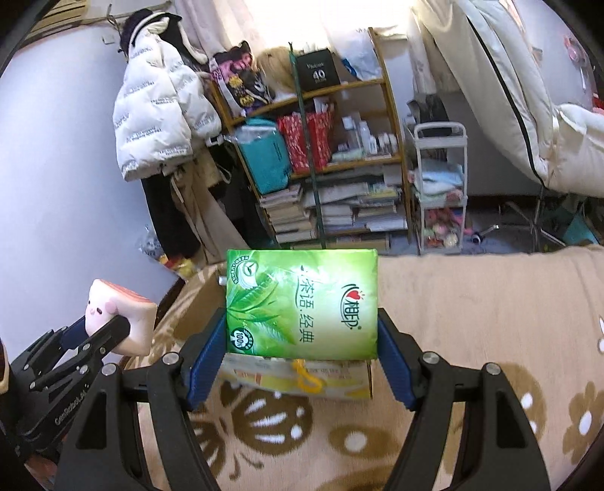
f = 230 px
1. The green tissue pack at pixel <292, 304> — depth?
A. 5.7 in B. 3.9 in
B
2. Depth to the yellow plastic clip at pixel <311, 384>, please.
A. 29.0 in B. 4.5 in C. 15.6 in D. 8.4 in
D
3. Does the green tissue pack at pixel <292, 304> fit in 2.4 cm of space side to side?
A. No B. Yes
A
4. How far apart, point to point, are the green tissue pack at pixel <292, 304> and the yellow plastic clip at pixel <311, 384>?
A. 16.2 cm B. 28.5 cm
A
